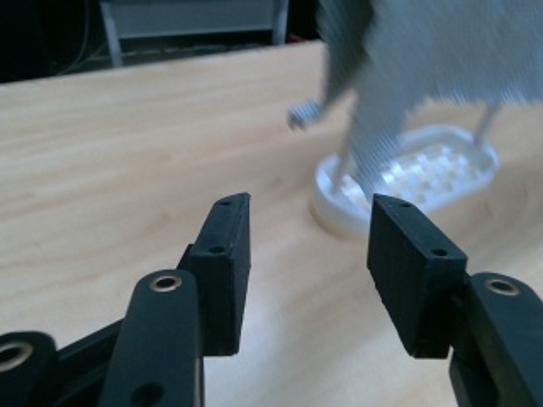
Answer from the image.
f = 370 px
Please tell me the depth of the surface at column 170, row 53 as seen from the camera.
approx. 191.8 cm

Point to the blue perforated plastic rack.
not in the image

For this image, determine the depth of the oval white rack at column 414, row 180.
approx. 28.3 cm

